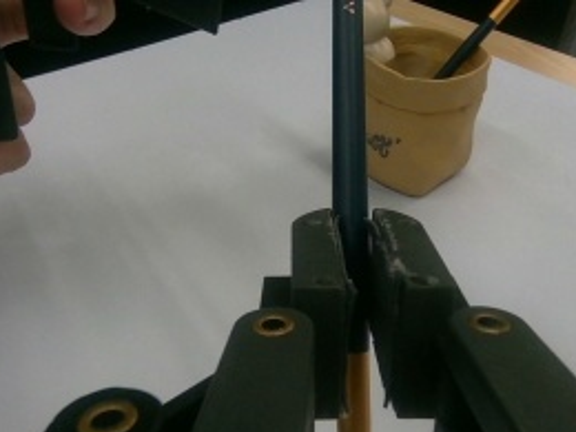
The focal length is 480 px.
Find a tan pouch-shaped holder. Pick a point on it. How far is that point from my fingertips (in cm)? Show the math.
Where the fingertips would meet: pixel (356, 293), depth ≈ 11.2 cm
Tan pouch-shaped holder: pixel (422, 107), depth ≈ 25.8 cm
Forward = object depth - fingertip depth = 25.8 - 11.2 = 14.6 cm
Right of the fingertips ≈ 4.6 cm
Down from the fingertips ≈ -9.1 cm
Total distance = √(forward² + right² + down²) = √(14.6² + 4.6² + (-9.1)²) = 17.8 cm
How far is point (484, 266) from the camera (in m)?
0.260
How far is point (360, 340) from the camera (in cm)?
10.0
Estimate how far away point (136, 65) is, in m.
0.458
